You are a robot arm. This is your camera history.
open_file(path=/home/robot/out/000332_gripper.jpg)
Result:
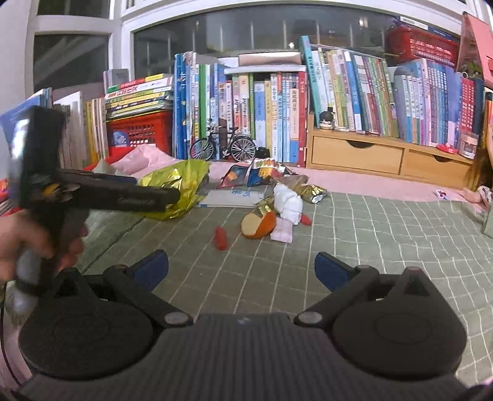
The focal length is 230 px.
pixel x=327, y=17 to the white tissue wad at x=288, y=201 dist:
0.72 meters
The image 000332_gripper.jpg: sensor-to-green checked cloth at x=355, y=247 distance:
0.25 meters
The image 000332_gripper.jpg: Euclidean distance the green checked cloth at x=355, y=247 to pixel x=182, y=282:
0.20 meters
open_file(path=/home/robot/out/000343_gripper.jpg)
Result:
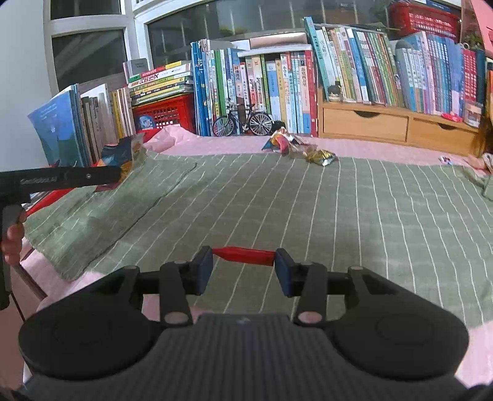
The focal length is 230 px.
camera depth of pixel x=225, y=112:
0.63 meters
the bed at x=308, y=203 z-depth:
0.31 meters
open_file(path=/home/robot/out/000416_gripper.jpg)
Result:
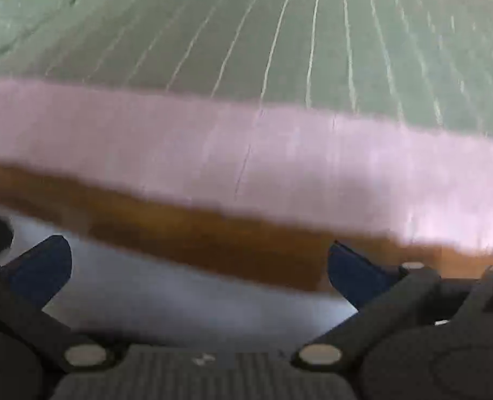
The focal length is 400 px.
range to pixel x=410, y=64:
0.28 meters
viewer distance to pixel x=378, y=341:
0.07 meters
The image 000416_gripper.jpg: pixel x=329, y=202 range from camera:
0.18 meters
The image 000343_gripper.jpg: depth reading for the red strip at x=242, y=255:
0.13 meters
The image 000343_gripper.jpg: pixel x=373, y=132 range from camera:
0.50 meters
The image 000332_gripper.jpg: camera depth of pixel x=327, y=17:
0.57 meters
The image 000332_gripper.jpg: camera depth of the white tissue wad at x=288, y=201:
0.30 meters
